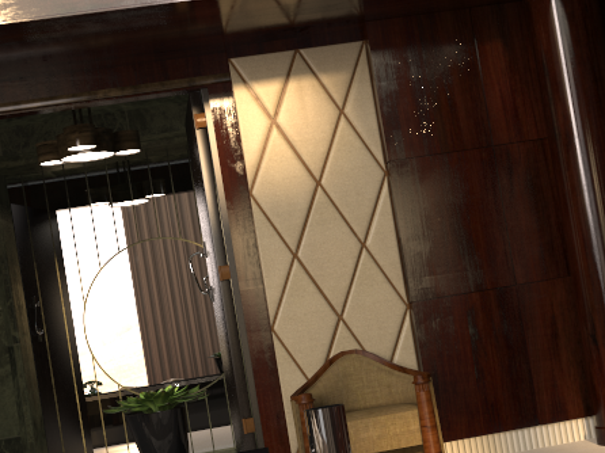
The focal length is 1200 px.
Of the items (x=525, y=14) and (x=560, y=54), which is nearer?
(x=560, y=54)

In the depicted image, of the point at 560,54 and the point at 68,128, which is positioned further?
the point at 68,128

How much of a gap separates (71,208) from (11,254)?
42cm

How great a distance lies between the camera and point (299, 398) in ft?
15.2

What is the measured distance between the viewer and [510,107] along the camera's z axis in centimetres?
517

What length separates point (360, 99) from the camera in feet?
17.2

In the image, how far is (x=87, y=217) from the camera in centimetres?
706

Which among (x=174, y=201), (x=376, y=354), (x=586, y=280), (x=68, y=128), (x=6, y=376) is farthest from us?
(x=174, y=201)

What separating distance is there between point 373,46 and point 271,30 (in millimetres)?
440

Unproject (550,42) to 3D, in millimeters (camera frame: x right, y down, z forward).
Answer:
(1009, -750, 4871)

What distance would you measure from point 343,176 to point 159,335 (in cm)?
223

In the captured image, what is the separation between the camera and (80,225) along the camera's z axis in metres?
7.05

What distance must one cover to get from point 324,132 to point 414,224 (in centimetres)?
56

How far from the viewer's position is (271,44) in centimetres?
529

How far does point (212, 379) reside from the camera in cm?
701

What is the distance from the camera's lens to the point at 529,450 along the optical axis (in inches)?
198

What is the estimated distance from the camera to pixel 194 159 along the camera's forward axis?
18.8ft

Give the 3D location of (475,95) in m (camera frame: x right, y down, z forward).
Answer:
(0.75, -0.57, 5.18)

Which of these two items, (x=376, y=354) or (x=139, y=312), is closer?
(x=376, y=354)

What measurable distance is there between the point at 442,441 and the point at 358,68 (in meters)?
1.67

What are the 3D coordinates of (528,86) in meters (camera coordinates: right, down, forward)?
(0.98, -0.61, 5.19)

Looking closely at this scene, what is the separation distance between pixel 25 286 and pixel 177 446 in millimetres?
4257

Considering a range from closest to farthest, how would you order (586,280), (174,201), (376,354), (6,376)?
(586,280)
(376,354)
(6,376)
(174,201)
